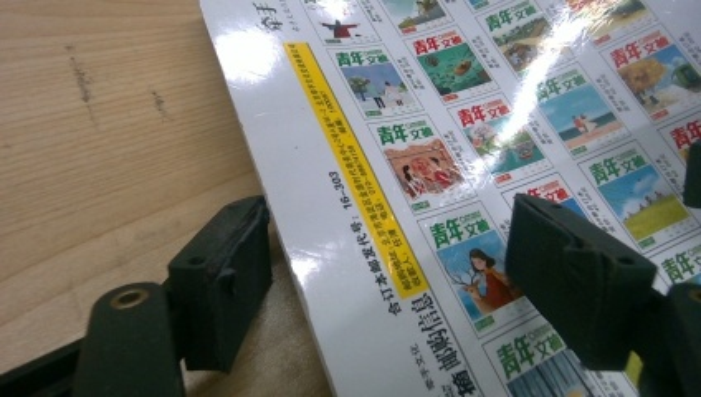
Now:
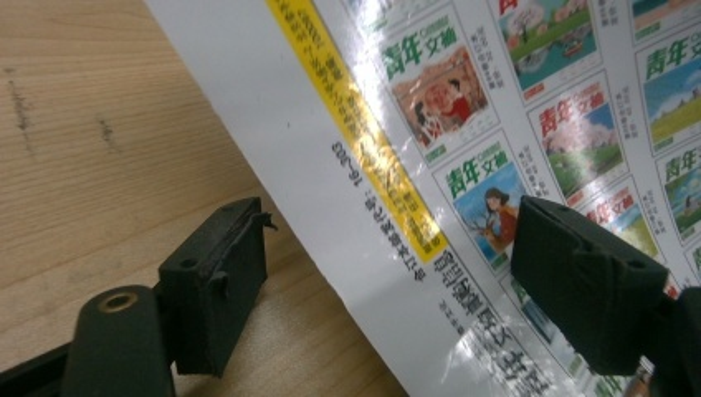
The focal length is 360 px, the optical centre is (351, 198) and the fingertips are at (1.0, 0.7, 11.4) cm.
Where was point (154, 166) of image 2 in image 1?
[203, 133]
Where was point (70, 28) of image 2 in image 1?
[119, 6]
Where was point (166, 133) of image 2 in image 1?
[212, 102]
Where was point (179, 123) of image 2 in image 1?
[223, 92]
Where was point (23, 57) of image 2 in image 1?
[80, 34]
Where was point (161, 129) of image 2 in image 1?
[207, 99]
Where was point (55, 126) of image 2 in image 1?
[113, 98]
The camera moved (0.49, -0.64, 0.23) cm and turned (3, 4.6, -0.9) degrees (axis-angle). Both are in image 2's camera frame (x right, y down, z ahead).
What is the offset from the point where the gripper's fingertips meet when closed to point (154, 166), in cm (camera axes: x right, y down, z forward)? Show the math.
Match in image 1: (203, 133)
Lens distortion: small
Without the rotation = (203, 133) rotated by (-3, -4.6, 0.9) degrees = (170, 148)
Shift in y = 148 - 166 = -18 px
Pixels from centre = 148 - 198 = -50 px
Depth = (focal length · move down - pixels from centre · move ahead) / shift = (360 · (-0.64) - (-50) · 0.23) / (-18) = (-230.4 - (-11.5)) / (-18) = -218.9 / (-18) = 12.2 cm
Right of the camera = (x - centre x) · depth / focal length = (154 - 351) · 12.2 / 360 = -6.7 cm
Down from the camera = (y - centre y) · depth / focal length = (166 - 198) · 12.2 / 360 = -1.1 cm
From the fingertips = (right, down, depth) - fingertips = (-6.7, -1.1, 12.2) - (1.0, 0.7, 11.4) = (-7.7, -1.8, 0.8) cm
Between the fingers? no
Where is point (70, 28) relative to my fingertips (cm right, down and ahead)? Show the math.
Match in image 1: (119, 6)
Lens distortion: small
Without the rotation = (119, 6) rotated by (-3, -4.6, 0.9) degrees = (86, 16)
Shift in x = 86 - 70 = 16 px
Pixels from centre = 86 - 351 = -265 px
Depth = (focal length · move right - pixels from centre · move ahead) / shift = (360 · 0.49 - (-265) · 0.23) / 16 = (176.4 - (-60.95)) / 16 = 237.35 / 16 = 14.8 cm
Right of the camera ≈ -11.7 cm
Down from the camera ≈ -7.1 cm
From the fingertips = (right, down, depth) - fingertips = (-11.7, -7.1, 14.8) - (1.0, 0.7, 11.4) = (-12.7, -7.8, 3.4) cm
Between the fingers? no
